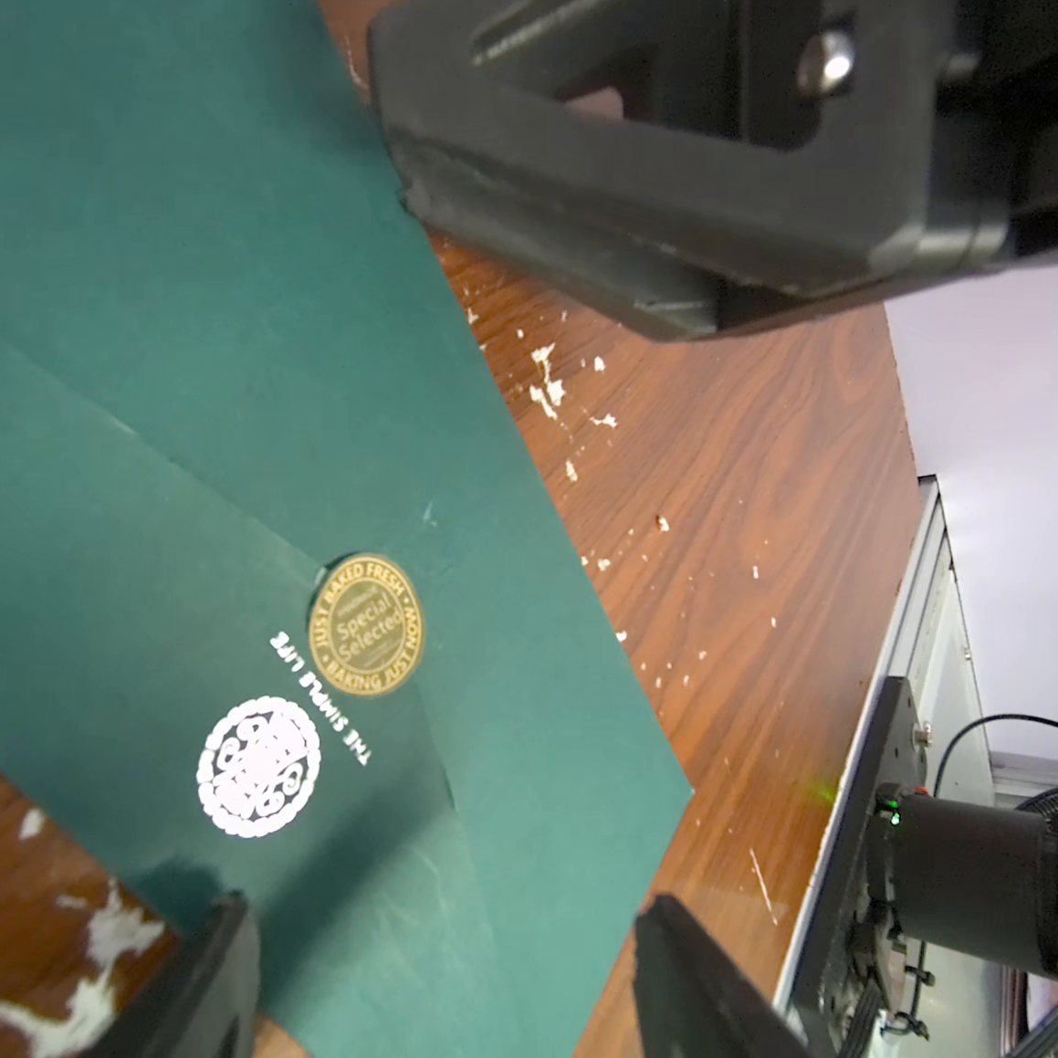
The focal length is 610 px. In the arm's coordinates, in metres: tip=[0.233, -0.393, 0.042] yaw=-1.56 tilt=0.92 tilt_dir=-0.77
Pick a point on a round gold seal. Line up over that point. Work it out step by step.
Round gold seal: at (369, 630)
Spot straight below the gripper: (356, 869)
Error right in the picture ≈ 0.000 m
Error up in the picture ≈ 0.040 m
Picture right, in the arm's axes = (cos(yaw), sin(yaw)) = (cos(-1.56), sin(-1.56)) = (0.011, -1.000)
Picture up, in the arm's axes = (-sin(yaw), cos(yaw)) = (1.000, 0.011)
Move = error right × picture right + error up × picture up = 0.000 × (0.011, -1.000) + 0.040 × (1.000, 0.011) = (0.040, 0.000) m
New position = tip + move = (0.233, -0.393) + (0.040, 0.000) = (0.273, -0.393) m
Length of the move = √(0.040² + 0.000²) = 0.040 m
Lined up before the move (within 0.02 m)? 0.040 ≥ 0.02, so no
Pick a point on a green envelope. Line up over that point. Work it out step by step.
Green envelope: at (9, 298)
Spot straight below the gripper: (356, 869)
Error right in the picture ≈ -0.058 m
Error up in the picture ≈ 0.080 m
Picture right, in the arm's axes = (cos(yaw), sin(yaw)) = (cos(-1.56), sin(-1.56)) = (0.011, -1.000)
Picture up, in the arm's axes = (-sin(yaw), cos(yaw)) = (1.000, 0.011)
Move = error right × picture right + error up × picture up = -0.058 × (0.011, -1.000) + 0.080 × (1.000, 0.011) = (0.079, 0.059) m
New position = tip + move = (0.233, -0.393) + (0.079, 0.059) = (0.312, -0.334) m
Length of the move = √(0.079² + 0.059²) = 0.099 m
Lined up before the move (within 0.02 m)? 0.099 ≥ 0.02, so no
